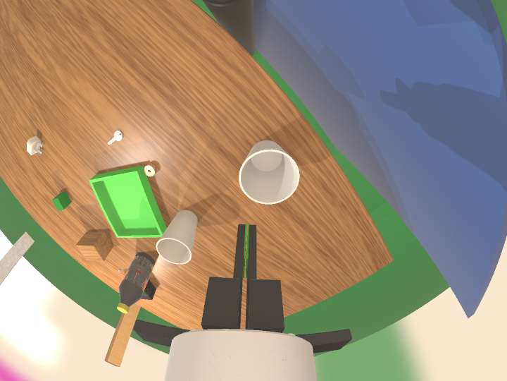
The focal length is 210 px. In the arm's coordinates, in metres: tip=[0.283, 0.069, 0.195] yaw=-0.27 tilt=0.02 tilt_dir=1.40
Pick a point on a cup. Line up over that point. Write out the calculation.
Cup: at (268, 173)
Going straight down, the gripper lands at: (252, 133)
Offset right in the image ≈ 0.034 m
Offset up in the image ≈ -0.070 m
Image right, in the arm's axes = (cos(yaw), sin(yaw)) = (cos(-0.27), sin(-0.27)) = (0.964, -0.267)
Image up, in the arm's axes = (-sin(yaw), cos(yaw)) = (0.267, 0.964)
Move = offset right × image right + offset up × image up = 0.034 × (0.964, -0.267) + (-0.070) × (0.267, 0.964) = (0.014, -0.077) m
Goal = tip + move = (0.283, 0.069) + (0.014, -0.077) = (0.297, -0.008) m
Distance to move = √(0.014² + (-0.077)²) = 0.078 m
Already lined up (within 0.02 m)? 0.078 ≥ 0.02, so no
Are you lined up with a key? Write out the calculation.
Key: at (116, 137)
Going straight down, the gripper lands at: (252, 133)
Offset right in the image ≈ -0.277 m
Offset up in the image ≈ -0.004 m
Image right, in the arm's axes = (cos(yaw), sin(yaw)) = (cos(-0.27), sin(-0.27)) = (0.964, -0.267)
Image up, in the arm's axes = (-sin(yaw), cos(yaw)) = (0.267, 0.964)
Move = offset right × image right + offset up × image up = -0.277 × (0.964, -0.267) + (-0.004) × (0.267, 0.964) = (-0.268, 0.070) m
Goal = tip + move = (0.283, 0.069) + (-0.268, 0.070) = (0.015, 0.139) m
Distance to move = √((-0.268)² + 0.070²) = 0.277 m
Lined up (within 0.02 m)? 0.277 ≥ 0.02, so no
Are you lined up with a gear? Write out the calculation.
Gear: at (150, 169)
Going straight down, the gripper lands at: (252, 133)
Offset right in the image ≈ -0.199 m
Offset up in the image ≈ -0.071 m
Image right, in the arm's axes = (cos(yaw), sin(yaw)) = (cos(-0.27), sin(-0.27)) = (0.964, -0.267)
Image up, in the arm's axes = (-sin(yaw), cos(yaw)) = (0.267, 0.964)
Move = offset right × image right + offset up × image up = -0.199 × (0.964, -0.267) + (-0.071) × (0.267, 0.964) = (-0.211, -0.015) m
Goal = tip + move = (0.283, 0.069) + (-0.211, -0.015) = (0.072, 0.054) m
Distance to move = √((-0.211)² + (-0.015)²) = 0.212 m
Lined up (within 0.02 m)? 0.212 ≥ 0.02, so no
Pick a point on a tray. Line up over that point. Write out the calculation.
Tray: at (129, 203)
Going straight down, the gripper lands at: (252, 133)
Offset right in the image ≈ -0.281 m
Offset up in the image ≈ -0.164 m
Image right, in the arm's axes = (cos(yaw), sin(yaw)) = (cos(-0.27), sin(-0.27)) = (0.964, -0.267)
Image up, in the arm's axes = (-sin(yaw), cos(yaw)) = (0.267, 0.964)
Move = offset right × image right + offset up × image up = -0.281 × (0.964, -0.267) + (-0.164) × (0.267, 0.964) = (-0.315, -0.083) m
Goal = tip + move = (0.283, 0.069) + (-0.315, -0.083) = (-0.032, -0.014) m
Distance to move = √((-0.315)² + (-0.083)²) = 0.326 m
Already lined up (within 0.02 m)? 0.326 ≥ 0.02, so no
